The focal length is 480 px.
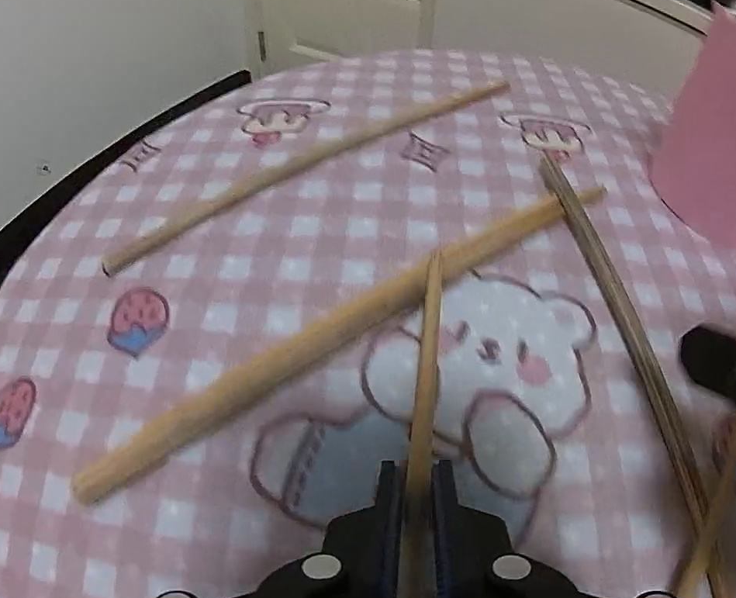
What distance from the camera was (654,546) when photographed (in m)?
0.114

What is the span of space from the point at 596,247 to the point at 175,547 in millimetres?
193

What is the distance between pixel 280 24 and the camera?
1.357m

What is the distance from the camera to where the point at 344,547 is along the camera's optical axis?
0.080 m

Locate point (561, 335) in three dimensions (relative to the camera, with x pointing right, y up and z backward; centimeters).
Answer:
(7.0, -1.2, -16.3)

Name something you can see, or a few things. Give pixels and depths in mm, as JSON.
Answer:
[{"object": "round bench", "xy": [49, 312], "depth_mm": 172}]

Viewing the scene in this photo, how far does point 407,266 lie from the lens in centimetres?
18.3

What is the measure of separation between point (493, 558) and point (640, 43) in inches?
19.63

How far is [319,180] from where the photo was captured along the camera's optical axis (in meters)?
0.216

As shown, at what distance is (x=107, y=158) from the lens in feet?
4.369

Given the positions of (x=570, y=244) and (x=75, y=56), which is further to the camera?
(x=75, y=56)

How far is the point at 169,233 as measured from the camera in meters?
0.193

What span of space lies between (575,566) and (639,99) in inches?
12.76

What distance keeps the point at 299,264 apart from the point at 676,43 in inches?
17.06

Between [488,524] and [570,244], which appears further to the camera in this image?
[570,244]

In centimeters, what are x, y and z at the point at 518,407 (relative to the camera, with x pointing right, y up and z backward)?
(4.8, -3.4, -14.6)

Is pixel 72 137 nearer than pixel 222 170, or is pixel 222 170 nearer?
pixel 222 170

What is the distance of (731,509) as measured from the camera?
4.64 inches
